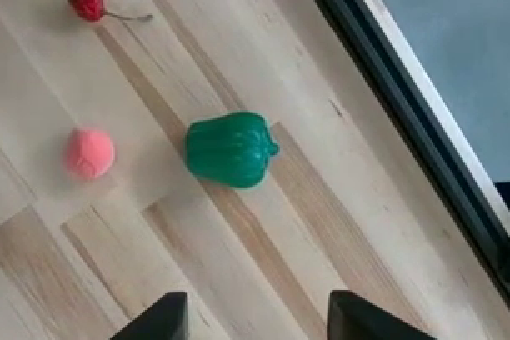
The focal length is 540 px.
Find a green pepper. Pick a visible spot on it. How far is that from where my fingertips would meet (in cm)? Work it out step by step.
Where the fingertips would meet: at (266, 313), depth ~ 10.9 cm
Green pepper: at (229, 149), depth ~ 32.8 cm
Forward = object depth - fingertip depth = 32.8 - 10.9 = 21.9 cm
Right of the fingertips ~ -0.1 cm
Down from the fingertips ~ -6.2 cm
Straight-line distance = sqrt(forward**2 + right**2 + down**2) = sqrt(21.9**2 + (-0.1)**2 + (-6.2)**2) = 22.8 cm
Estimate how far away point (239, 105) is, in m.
0.368
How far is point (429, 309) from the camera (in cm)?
39.9
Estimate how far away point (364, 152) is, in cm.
38.6
